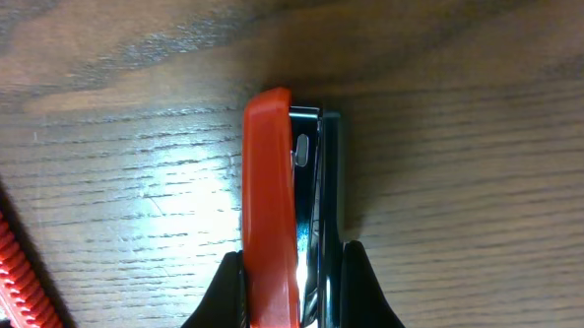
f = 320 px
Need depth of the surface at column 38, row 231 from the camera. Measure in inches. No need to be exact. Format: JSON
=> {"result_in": 4}
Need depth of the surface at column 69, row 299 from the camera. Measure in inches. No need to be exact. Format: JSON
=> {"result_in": 5}
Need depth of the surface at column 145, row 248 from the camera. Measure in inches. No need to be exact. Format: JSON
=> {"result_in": 4}
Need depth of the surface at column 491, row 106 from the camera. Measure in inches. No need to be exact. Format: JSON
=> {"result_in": 3}
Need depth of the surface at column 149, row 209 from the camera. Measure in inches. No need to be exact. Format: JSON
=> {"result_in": 4}
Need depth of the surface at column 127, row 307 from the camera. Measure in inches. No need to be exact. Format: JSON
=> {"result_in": 5}
